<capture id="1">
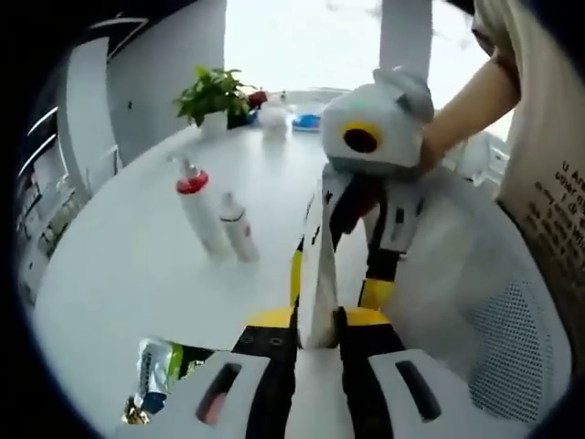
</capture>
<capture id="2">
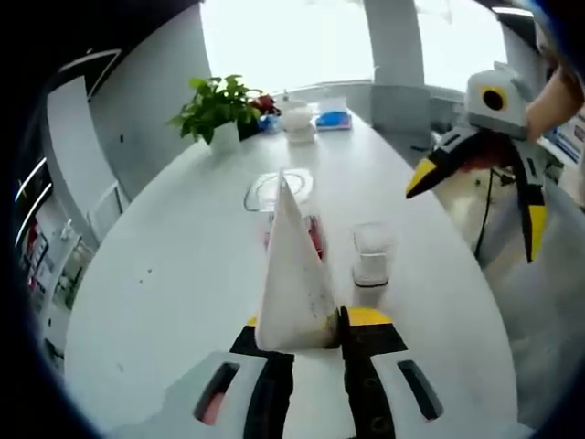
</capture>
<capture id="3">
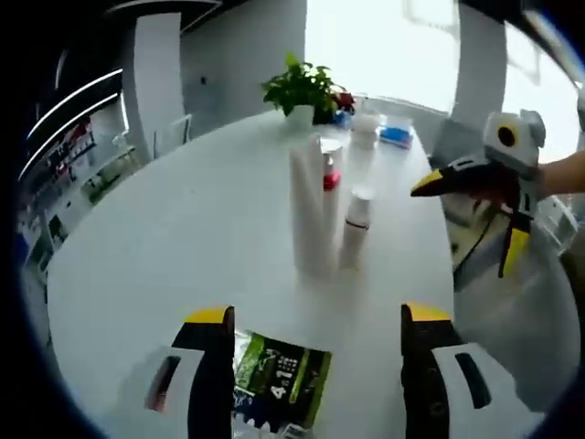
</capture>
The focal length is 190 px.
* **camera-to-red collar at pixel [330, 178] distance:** 21.7 centimetres
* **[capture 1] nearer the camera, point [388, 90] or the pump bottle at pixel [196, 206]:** point [388, 90]
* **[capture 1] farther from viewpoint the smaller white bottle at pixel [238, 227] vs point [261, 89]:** point [261, 89]
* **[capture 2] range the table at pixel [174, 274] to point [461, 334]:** 45.7 centimetres
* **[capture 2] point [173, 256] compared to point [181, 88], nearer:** point [173, 256]
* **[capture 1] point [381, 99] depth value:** 10.0 centimetres
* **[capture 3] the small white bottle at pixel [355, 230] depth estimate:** 23.4 centimetres
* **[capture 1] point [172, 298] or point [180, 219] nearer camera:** point [172, 298]
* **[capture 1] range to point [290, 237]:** 31.7 centimetres
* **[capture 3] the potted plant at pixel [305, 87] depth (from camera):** 73.7 centimetres
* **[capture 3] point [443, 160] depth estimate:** 121.2 centimetres
